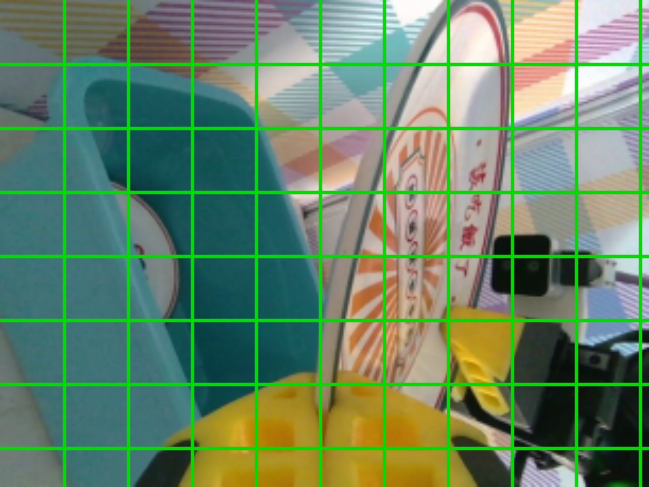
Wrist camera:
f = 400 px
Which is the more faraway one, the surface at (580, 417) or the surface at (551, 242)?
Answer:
the surface at (551, 242)
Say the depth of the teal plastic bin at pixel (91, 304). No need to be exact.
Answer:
~0.25 meters
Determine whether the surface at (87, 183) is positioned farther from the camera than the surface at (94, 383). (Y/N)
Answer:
N
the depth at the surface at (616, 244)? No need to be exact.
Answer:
~0.68 meters
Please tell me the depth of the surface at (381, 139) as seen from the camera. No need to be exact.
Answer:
~0.08 meters
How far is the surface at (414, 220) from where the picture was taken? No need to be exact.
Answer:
~0.15 meters
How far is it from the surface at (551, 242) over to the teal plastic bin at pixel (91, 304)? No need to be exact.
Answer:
~0.29 meters
